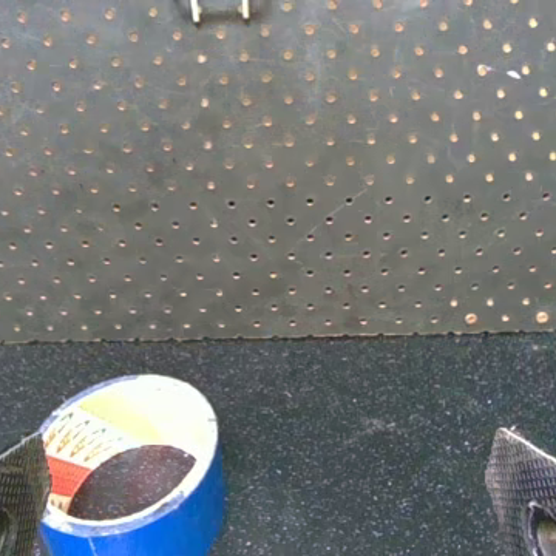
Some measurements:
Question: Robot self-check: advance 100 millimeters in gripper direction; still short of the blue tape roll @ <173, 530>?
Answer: No

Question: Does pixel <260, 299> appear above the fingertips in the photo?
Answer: Yes

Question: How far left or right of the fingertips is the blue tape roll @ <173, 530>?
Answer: Left by 4.0 centimeters

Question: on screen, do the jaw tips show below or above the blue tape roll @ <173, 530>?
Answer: Above

